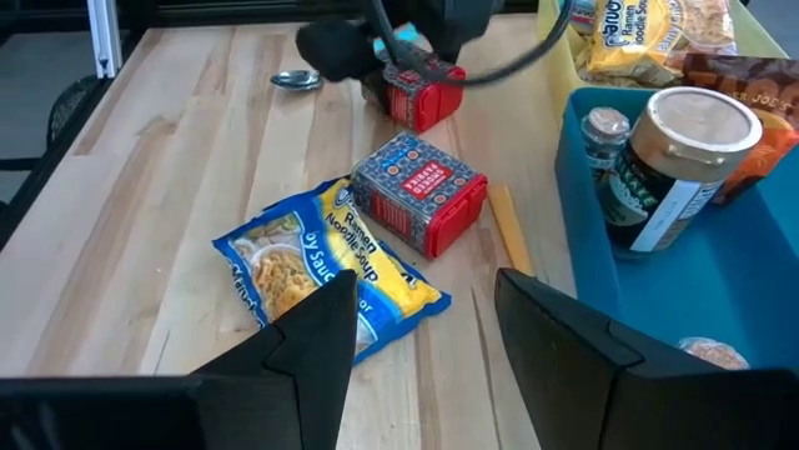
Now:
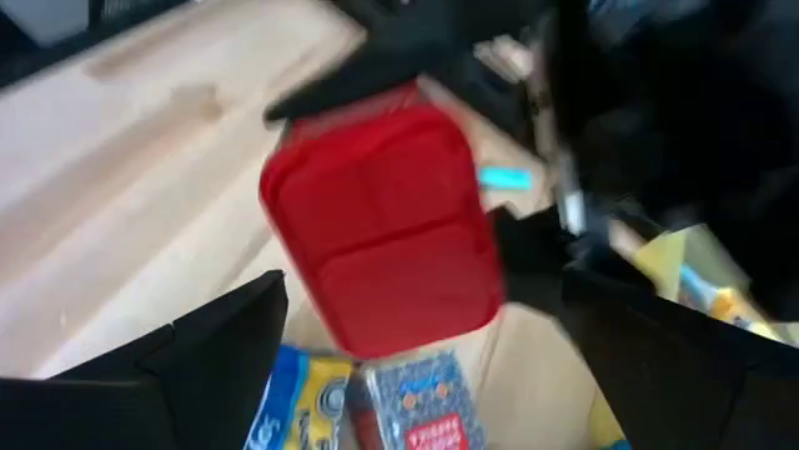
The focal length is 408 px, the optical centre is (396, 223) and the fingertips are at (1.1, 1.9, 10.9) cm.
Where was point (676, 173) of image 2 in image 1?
out of view
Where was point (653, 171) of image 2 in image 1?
out of view
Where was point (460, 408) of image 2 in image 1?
[432, 156]
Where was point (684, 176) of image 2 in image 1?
out of view
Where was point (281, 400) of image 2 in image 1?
[313, 221]
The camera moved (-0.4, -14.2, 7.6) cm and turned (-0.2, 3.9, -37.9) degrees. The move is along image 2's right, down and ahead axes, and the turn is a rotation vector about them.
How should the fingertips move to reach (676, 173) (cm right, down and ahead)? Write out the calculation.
Match in image 1: out of view, so can't triangulate
Depth ~ 11.0 cm
Right of the camera = (x - centre x) * depth / focal length = (676 - 396) * 11.0 / 408 = 7.5 cm
Down from the camera = (y - centre y) * depth / focal length = (173 - 223) * 11.0 / 408 = -1.3 cm
Offset = (right, down, depth) - fingertips = (7.5, -1.3, 11.0) - (1.1, 1.9, 10.9) = (6.4, -3.2, 0.1) cm
Would closing now pinch that exact spot? no
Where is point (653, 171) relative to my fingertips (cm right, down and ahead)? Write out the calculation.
Match in image 1: out of view, so can't triangulate
Depth ~ 11.1 cm
Right of the camera = (x - centre x) * depth / focal length = (653 - 396) * 11.1 / 408 = 7.0 cm
Down from the camera = (y - centre y) * depth / focal length = (171 - 223) * 11.1 / 408 = -1.4 cm
Offset = (right, down, depth) - fingertips = (7.0, -1.4, 11.1) - (1.1, 1.9, 10.9) = (5.9, -3.3, 0.2) cm
Would closing now pinch that exact spot? no
